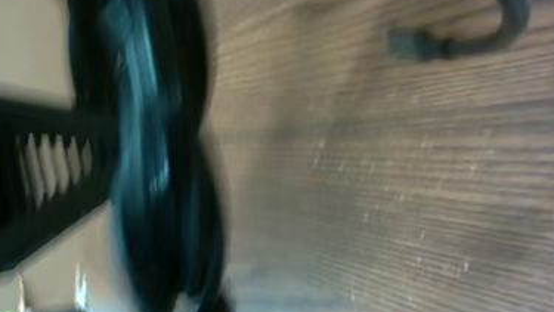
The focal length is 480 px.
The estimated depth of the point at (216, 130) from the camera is 0.373 meters.
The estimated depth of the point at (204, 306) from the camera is 0.100 meters.
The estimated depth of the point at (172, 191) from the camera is 0.087 meters.
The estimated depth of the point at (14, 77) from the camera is 0.823 meters.
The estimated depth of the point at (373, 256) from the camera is 0.234 meters.
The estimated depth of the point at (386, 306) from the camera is 0.227 meters.
